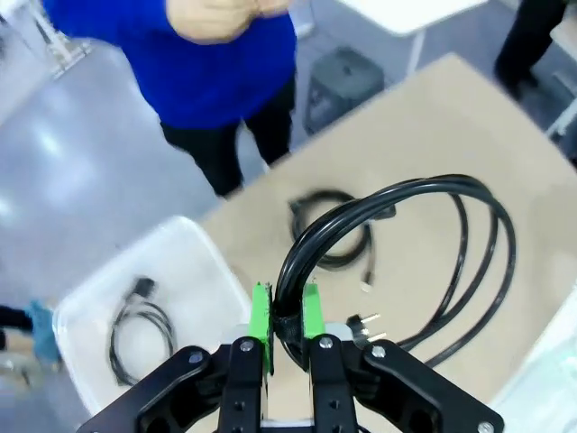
1. Give me the range from the camera to pixel x=83, y=271. (Unit: inches)
62 inches
2. I need to know which of pixel x=235, y=180 and pixel x=189, y=140 is farther from the camera.
pixel x=235, y=180
3. Pick the nearer of pixel x=334, y=178 and pixel x=207, y=171.
pixel x=334, y=178
4. Checking: how far is pixel x=235, y=180 from pixel x=499, y=188 in inches?
35 inches
5. From where this photo was taken, how far away is pixel x=359, y=252 in inches?
22 inches
6. For this image, determine the depth of pixel x=499, y=188. (Unit: inches)
23 inches
7. Let me check the distance from pixel x=359, y=252 to pixel x=334, y=178. (Unit: inches)
6 inches
8. Now find how far pixel x=189, y=140 is from pixel x=207, y=171. (Unit: inches)
9 inches
